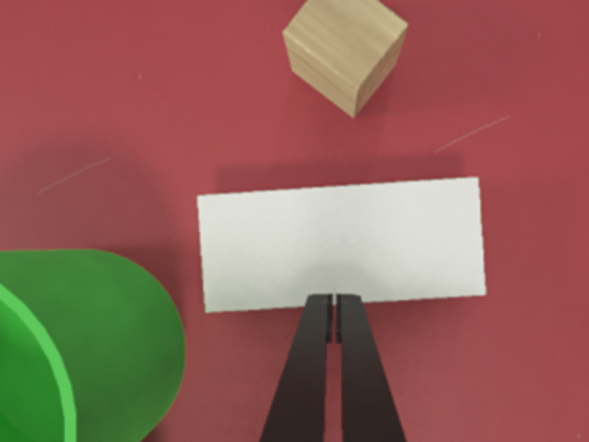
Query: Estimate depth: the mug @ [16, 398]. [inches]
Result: about 8.2 inches
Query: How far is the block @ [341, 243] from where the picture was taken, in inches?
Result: about 6.9 inches
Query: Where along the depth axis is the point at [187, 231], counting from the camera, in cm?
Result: about 21.0 centimeters
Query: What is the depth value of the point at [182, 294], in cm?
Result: about 20.9 centimeters
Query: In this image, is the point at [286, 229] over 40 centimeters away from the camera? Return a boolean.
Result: false
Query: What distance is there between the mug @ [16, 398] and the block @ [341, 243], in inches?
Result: about 6.2 inches
